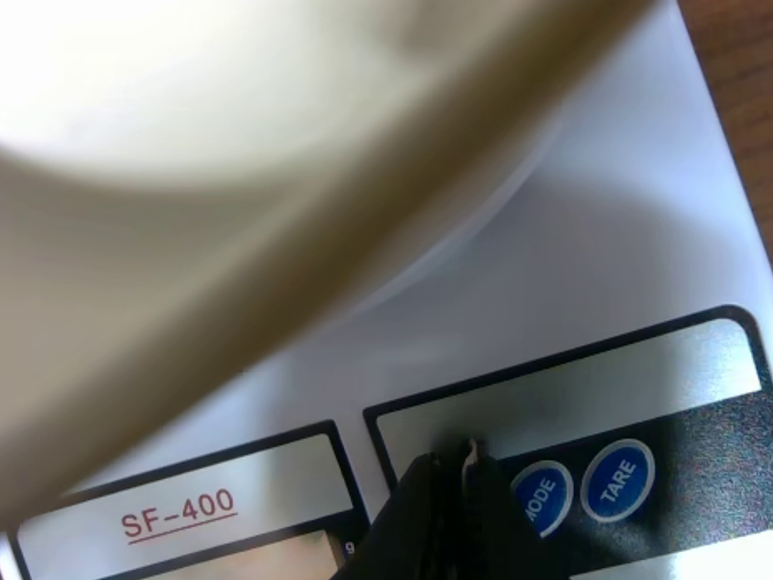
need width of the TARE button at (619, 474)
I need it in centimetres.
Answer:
1.1
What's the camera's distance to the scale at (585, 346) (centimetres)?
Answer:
9.0
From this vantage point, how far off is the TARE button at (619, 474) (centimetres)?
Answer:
9.1
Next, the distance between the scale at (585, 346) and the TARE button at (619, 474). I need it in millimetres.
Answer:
23
